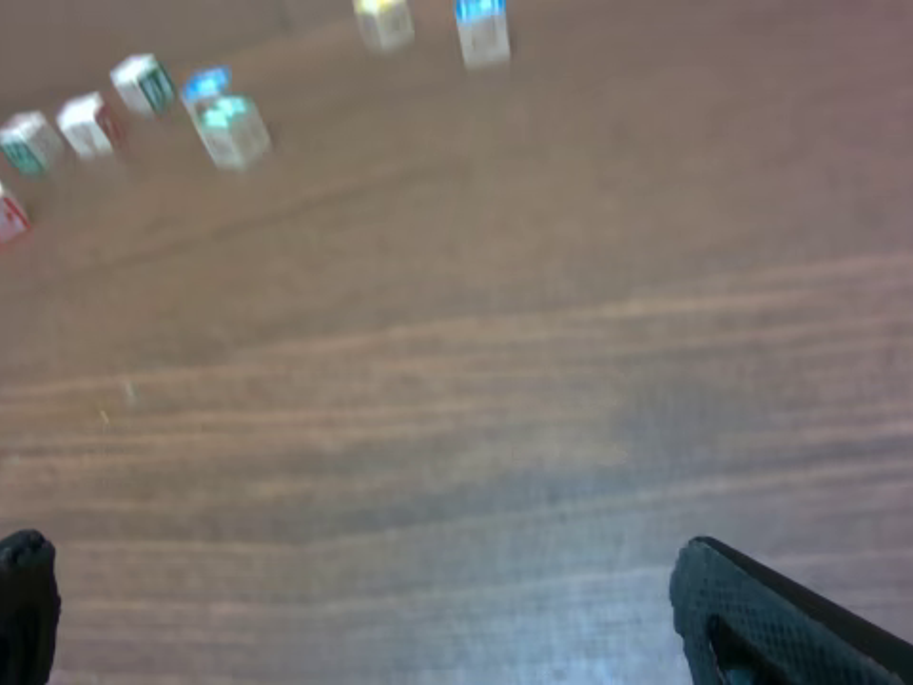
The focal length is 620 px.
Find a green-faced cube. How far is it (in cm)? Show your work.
Pixel: (141, 78)
Edge pixels: (126, 59), (161, 111)
Size in pixels = sqrt((161 - 126)**2 + (111 - 59)**2) = 63 px
Actual size ~ 4.8 cm
Distance = focal length * actual size / size in pixels = 620 * 4.8 / 63 = 47.2 cm
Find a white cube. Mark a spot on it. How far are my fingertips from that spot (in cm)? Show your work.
Where the fingertips would meet: at (377, 566), depth ~ 9.5 cm
White cube: at (487, 35), depth ~ 37.8 cm
Forward = object depth - fingertip depth = 37.8 - 9.5 = 28.3 cm
Right of the fingertips ~ 6.7 cm
Down from the fingertips ~ -22.2 cm
Straight-line distance = sqrt(forward**2 + right**2 + down**2) = sqrt(28.3**2 + 6.7**2 + (-22.2)**2) = 36.6 cm
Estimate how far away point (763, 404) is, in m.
0.193
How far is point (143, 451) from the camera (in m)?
0.256
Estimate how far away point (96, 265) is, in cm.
36.5
